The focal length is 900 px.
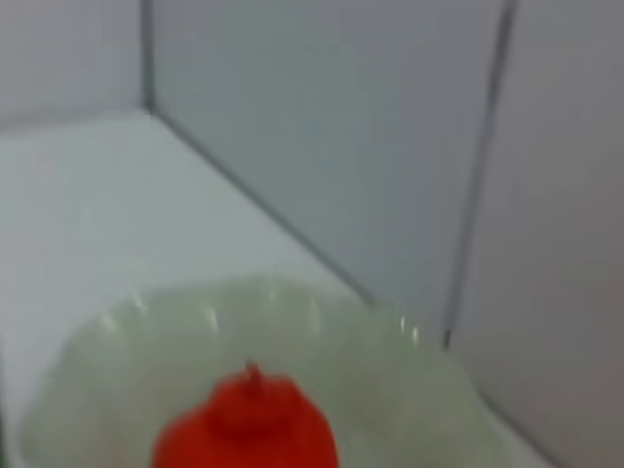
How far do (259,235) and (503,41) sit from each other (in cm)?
26.5

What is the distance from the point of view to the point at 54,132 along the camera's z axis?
761 mm

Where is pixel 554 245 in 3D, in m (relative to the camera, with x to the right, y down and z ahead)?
(0.117, 0.006, 0.448)

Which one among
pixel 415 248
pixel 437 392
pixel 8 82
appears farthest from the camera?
pixel 8 82

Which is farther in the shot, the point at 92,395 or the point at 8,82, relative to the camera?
the point at 8,82

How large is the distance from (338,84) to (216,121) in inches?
7.05

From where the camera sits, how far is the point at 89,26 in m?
0.744

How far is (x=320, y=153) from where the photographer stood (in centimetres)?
59.9

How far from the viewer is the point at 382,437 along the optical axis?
46.2cm

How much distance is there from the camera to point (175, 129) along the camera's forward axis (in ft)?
2.578

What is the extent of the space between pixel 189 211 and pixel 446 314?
0.230 meters

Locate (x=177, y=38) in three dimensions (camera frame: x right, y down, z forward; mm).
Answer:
(-111, -161, 737)

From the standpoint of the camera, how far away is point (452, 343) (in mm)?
530

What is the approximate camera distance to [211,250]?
2.072ft

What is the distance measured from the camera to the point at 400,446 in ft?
1.487

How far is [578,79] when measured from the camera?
0.412m

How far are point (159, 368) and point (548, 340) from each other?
0.198 metres

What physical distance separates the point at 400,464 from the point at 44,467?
0.170m

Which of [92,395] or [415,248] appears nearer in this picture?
[92,395]

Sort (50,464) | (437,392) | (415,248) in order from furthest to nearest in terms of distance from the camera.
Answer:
(415,248) > (437,392) > (50,464)

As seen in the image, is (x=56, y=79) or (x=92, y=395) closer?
(x=92, y=395)

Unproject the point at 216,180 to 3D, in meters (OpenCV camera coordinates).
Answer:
(-0.076, -0.043, 0.717)

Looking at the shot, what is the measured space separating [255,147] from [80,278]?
0.555 ft
